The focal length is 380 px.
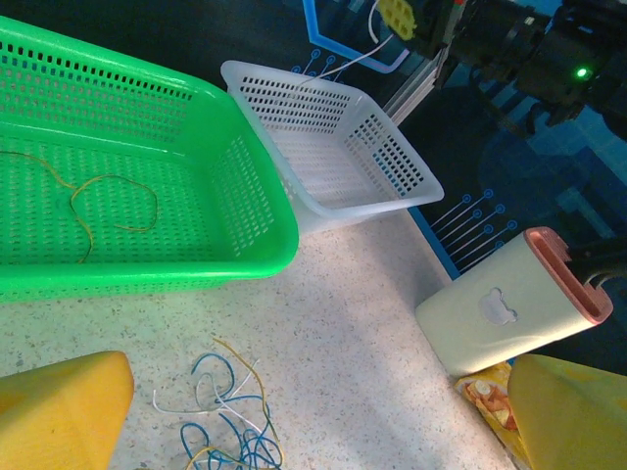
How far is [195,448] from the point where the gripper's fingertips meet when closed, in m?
0.276

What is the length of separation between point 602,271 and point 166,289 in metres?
0.496

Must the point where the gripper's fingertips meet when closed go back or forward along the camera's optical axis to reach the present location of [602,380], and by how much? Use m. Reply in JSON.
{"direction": "back", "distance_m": 0.018}

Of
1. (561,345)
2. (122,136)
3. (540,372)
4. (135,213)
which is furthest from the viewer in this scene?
(561,345)

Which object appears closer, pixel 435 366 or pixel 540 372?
pixel 540 372

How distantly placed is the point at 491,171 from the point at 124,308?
2.143 feet

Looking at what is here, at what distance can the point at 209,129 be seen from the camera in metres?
0.471

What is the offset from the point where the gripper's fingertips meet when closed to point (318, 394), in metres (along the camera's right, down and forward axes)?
(0.005, 0.136, 0.312)

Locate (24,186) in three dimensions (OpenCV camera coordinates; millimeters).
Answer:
(-268, -44, 350)

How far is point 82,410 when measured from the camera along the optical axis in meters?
0.076

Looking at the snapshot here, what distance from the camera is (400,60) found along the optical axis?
2.435 ft

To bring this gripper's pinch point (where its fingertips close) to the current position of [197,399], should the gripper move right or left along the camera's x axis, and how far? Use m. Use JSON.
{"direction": "left", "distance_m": 0.103}

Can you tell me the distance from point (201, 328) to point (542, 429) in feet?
1.106

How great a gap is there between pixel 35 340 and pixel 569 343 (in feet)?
2.392

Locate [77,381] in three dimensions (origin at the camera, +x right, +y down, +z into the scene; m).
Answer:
(-0.047, 0.029, 0.075)

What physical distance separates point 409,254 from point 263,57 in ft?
1.346

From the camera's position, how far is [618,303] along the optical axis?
57.8 cm

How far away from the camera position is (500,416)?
0.498 metres

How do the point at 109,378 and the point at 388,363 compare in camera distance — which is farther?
the point at 388,363

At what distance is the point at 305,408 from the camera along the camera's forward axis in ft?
1.266

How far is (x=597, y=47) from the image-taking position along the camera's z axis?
28.3 cm

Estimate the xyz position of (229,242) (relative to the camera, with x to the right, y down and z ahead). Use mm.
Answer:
(-96, 9, 438)

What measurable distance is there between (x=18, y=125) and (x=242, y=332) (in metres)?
0.308

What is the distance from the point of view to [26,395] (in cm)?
7.0

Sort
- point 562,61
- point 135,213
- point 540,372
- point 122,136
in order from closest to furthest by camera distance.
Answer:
1. point 540,372
2. point 562,61
3. point 135,213
4. point 122,136

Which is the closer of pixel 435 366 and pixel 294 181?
pixel 294 181

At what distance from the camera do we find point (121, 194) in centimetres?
40.5
